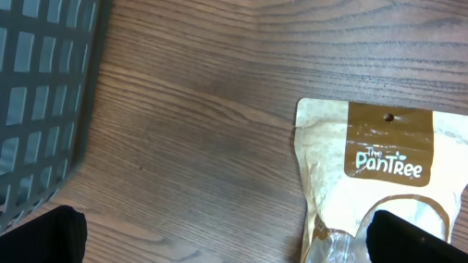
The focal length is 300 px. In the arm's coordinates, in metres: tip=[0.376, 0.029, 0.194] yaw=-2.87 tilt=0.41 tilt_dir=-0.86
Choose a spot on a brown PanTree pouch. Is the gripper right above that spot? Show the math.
Brown PanTree pouch: pixel (391, 158)
Spot straight below the gripper: (260, 135)
Gap right in the picture ≈ 0.111 m
Gap up in the picture ≈ -0.012 m
Picture right, in the arm's axes = (cos(yaw), sin(yaw)) = (cos(-2.87), sin(-2.87)) = (-0.963, -0.268)
Picture up, in the arm's axes = (-sin(yaw), cos(yaw)) = (0.268, -0.963)
Move = gap right × picture right + gap up × picture up = 0.111 × (-0.963, -0.268) + (-0.012) × (0.268, -0.963) = (-0.110, -0.018) m
Goal = tip + move = (0.376, 0.029) + (-0.110, -0.018) = (0.266, 0.011) m
Distance to move = √((-0.110)² + (-0.018)²) = 0.111 m
Lined up (within 0.02 m)? 0.111 ≥ 0.02, so no
